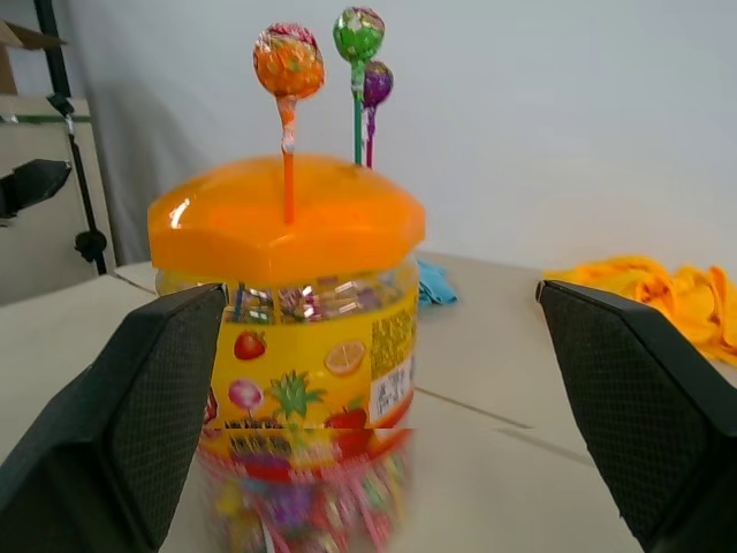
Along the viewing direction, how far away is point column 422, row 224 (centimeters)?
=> Somewhere near 23.3 centimeters.
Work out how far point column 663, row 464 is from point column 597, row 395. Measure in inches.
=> ~0.7 inches
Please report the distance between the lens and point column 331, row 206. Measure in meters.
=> 0.193 meters or so.
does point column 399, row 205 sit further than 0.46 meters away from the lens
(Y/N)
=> N
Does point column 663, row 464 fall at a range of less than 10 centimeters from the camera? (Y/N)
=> Y
